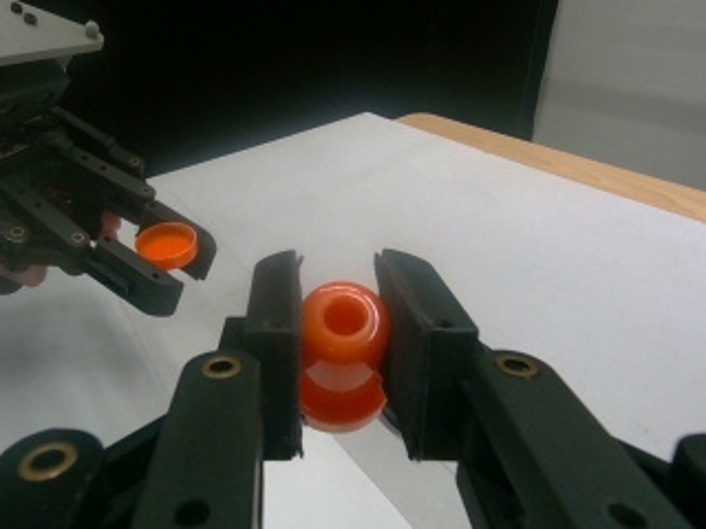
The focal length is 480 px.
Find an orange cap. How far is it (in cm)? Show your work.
Pixel: (166, 241)
Edge pixels: (135, 246), (197, 246)
Apparent size = 197 - 135 = 62 px
Real size: about 2.7 cm
Distance from the camera = focal length * real size / apparent size = 480 * 2.7 / 62 = 20.9 cm
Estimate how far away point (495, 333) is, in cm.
28.0
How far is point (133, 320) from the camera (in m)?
0.33
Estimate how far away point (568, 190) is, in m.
0.42
